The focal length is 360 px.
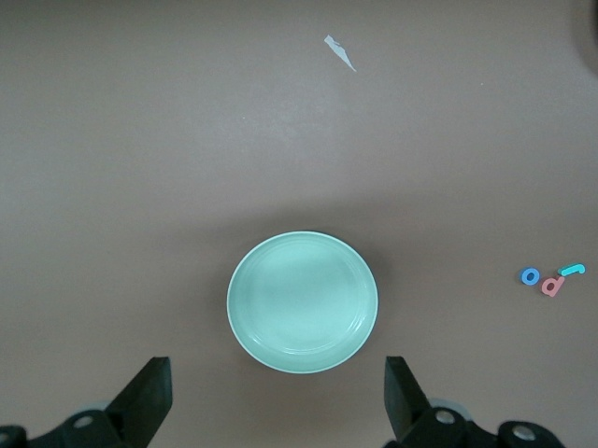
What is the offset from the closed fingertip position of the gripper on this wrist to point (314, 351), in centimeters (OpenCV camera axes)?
(2.8, 11.0, 34.0)

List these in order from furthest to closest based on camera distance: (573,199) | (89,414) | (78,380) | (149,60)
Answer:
(78,380) → (573,199) → (149,60) → (89,414)

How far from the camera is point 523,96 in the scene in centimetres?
46.0

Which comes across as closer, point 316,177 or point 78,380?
point 316,177

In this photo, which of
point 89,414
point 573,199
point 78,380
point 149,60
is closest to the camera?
point 89,414

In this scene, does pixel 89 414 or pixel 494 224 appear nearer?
pixel 89 414

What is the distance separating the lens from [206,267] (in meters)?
0.491

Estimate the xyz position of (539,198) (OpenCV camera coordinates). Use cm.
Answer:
(32.0, -4.0, 48.3)

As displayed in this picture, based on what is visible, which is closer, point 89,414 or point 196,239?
point 89,414

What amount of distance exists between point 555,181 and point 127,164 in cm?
56.4

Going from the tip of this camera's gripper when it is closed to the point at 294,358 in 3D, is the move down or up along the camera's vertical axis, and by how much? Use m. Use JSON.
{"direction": "down", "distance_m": 0.119}

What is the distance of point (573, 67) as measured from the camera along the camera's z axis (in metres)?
0.455

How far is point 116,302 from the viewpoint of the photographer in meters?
0.497

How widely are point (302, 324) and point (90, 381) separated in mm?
318

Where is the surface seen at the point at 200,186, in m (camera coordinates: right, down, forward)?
(-0.132, -0.055, 0.471)

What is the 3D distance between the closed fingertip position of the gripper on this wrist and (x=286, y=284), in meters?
0.329

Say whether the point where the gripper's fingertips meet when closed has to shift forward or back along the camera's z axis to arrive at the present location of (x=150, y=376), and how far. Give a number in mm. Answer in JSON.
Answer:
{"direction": "back", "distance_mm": 33}

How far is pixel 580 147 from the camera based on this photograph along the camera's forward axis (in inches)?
18.62

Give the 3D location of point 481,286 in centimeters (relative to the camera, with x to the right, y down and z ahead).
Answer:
(25.1, 8.1, 50.4)

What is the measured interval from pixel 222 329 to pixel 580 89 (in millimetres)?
569

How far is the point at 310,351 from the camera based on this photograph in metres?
0.505

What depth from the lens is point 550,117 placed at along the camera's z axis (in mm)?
465

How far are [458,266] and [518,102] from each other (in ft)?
0.744

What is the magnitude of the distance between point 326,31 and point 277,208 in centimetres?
22.7

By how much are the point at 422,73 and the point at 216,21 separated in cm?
26.2

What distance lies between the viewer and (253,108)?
45.5 centimetres

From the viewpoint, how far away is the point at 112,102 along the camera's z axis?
45.0 cm
